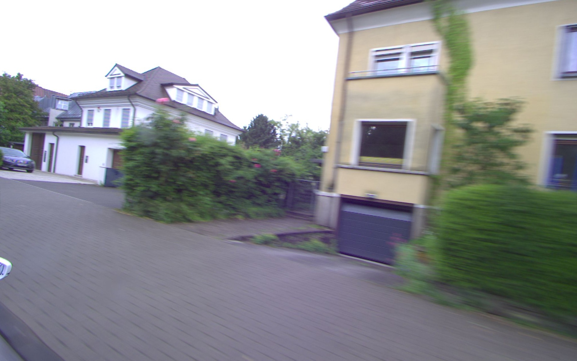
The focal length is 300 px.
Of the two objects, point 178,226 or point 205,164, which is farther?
point 205,164

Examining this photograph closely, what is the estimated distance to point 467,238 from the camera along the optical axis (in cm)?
421

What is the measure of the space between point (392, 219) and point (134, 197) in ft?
25.9

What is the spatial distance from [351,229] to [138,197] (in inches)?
265

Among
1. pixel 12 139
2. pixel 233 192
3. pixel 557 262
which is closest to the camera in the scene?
pixel 557 262

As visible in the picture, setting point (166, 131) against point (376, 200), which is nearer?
point (166, 131)

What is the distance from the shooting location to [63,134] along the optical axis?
934 inches

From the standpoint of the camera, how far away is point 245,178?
33.9 ft

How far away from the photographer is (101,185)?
55.5ft

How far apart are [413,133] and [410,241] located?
3182mm

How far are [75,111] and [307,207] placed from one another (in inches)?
1250

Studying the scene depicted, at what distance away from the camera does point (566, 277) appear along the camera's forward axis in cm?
360

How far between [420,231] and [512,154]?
10.1 ft

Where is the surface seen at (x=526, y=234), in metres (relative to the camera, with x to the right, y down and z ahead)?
(3.09, 0.58, 3.88)

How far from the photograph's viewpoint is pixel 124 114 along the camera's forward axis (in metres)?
22.3

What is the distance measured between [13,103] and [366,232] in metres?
38.5

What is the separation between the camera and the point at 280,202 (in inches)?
520

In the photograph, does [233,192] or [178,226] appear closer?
[178,226]

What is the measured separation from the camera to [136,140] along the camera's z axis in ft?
28.3

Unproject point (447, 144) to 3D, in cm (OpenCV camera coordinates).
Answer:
(529, -142, 993)

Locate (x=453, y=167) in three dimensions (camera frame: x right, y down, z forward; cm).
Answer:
(459, -58, 831)

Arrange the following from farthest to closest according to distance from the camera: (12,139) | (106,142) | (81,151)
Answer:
(12,139), (81,151), (106,142)

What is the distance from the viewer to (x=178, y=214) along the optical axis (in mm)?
8231
